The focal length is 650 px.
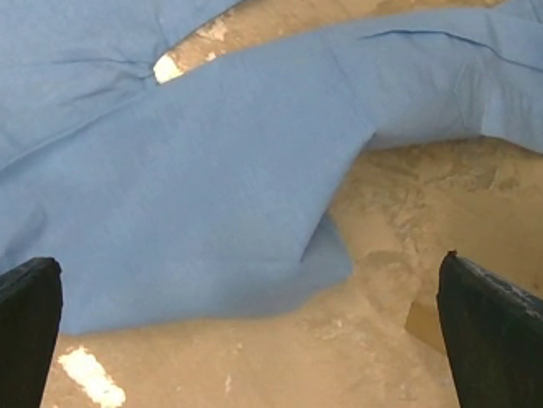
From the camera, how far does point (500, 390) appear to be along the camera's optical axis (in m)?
0.114

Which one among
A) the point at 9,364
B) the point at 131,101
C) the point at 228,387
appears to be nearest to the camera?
the point at 9,364

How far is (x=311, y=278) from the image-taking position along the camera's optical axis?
0.272m

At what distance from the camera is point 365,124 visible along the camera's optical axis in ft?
0.826

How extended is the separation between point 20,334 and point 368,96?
176 mm

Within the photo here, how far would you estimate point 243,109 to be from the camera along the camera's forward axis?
11.07 inches

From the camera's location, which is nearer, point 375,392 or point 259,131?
point 259,131

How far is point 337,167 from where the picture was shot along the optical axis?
0.248 meters

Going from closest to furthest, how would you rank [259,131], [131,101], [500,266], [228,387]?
[259,131], [131,101], [228,387], [500,266]

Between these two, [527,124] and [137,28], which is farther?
[527,124]

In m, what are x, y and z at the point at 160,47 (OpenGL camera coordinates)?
(-0.050, 0.071, -0.291)

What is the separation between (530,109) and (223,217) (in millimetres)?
172

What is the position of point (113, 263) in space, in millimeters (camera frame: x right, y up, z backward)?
(-69, -26, -282)

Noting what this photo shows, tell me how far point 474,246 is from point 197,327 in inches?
5.84

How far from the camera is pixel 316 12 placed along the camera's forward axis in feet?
1.015

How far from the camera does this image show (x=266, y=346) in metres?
0.319

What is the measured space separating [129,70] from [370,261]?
149 mm

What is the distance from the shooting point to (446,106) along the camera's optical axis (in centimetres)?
28.3

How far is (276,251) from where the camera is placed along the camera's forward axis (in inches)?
10.00

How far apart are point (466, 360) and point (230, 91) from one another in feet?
0.615

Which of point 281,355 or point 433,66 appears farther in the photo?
point 281,355

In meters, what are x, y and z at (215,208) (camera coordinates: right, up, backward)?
(-0.023, -0.002, -0.263)
